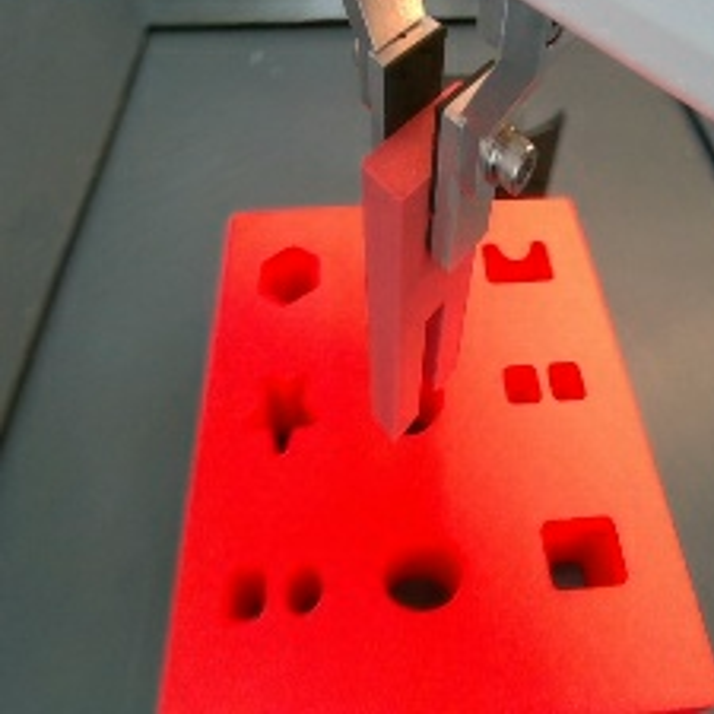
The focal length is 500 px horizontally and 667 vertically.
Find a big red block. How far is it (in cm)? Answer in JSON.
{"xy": [518, 550], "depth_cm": 22.6}
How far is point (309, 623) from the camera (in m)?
0.210
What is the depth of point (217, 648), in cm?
20.4
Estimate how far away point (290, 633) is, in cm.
20.8
